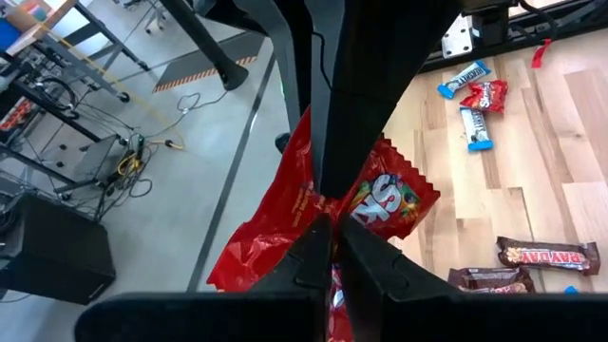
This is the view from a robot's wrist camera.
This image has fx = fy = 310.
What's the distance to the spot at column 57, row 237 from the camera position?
187.6 cm
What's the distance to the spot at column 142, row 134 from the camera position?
297.7 cm
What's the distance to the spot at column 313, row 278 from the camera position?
6.2 cm
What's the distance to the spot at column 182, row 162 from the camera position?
241.9 cm
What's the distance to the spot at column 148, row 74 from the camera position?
377.0 cm
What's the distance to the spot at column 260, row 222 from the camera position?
10.7 cm
